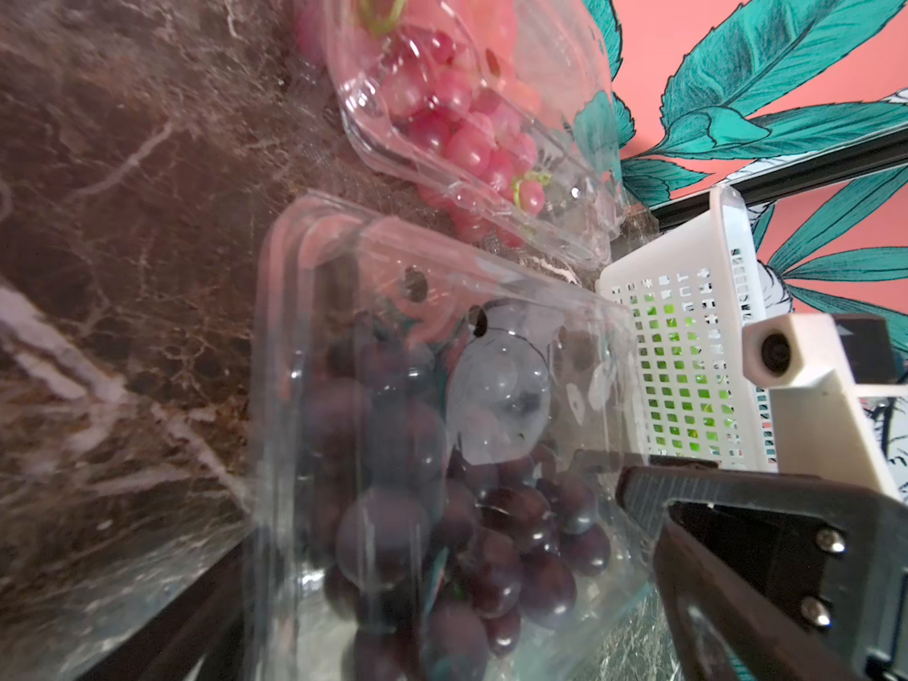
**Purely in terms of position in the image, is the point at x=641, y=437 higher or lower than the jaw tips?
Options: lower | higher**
higher

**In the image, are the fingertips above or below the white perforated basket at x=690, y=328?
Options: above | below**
below

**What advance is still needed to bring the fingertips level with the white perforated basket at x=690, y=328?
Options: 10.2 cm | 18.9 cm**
18.9 cm

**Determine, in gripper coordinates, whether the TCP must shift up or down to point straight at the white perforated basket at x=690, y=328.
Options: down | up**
down

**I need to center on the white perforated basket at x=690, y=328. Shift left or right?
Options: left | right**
right

